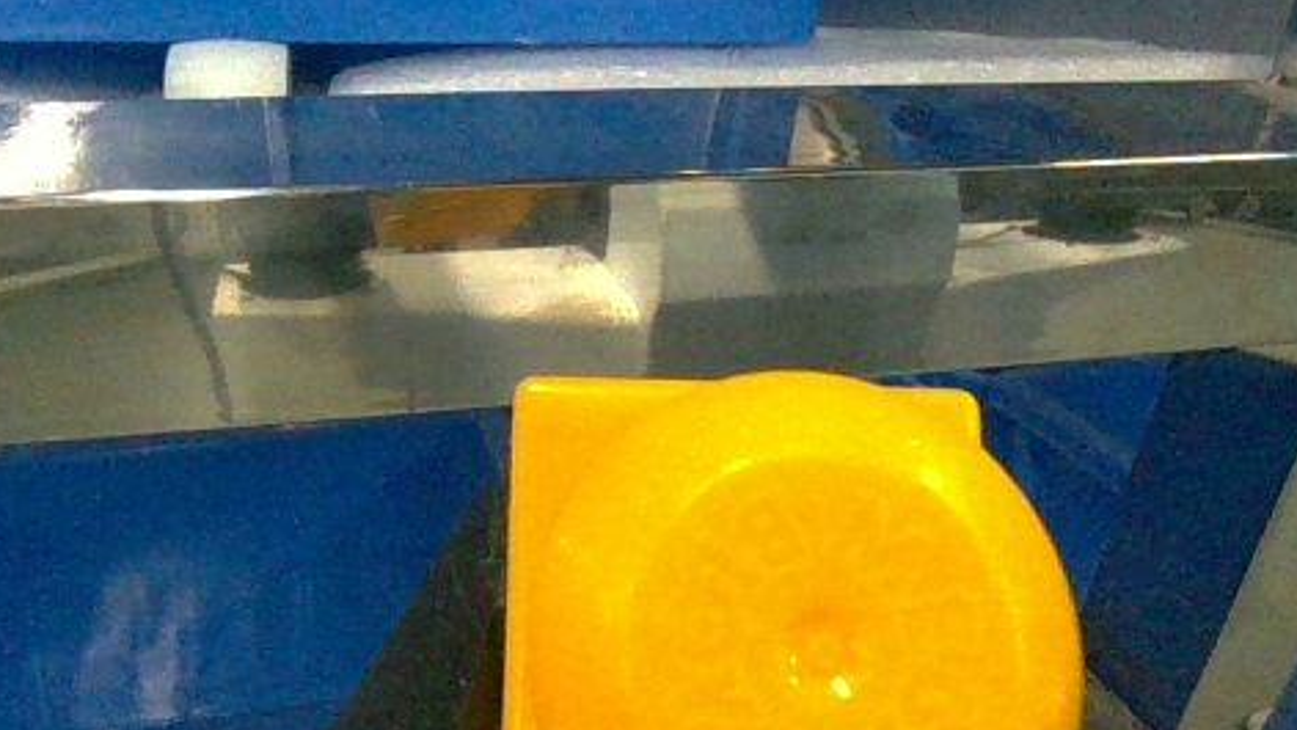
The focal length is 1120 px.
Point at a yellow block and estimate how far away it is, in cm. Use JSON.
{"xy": [794, 681], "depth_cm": 5.9}
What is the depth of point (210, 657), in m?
0.595
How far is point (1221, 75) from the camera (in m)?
0.234
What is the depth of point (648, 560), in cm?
6.1
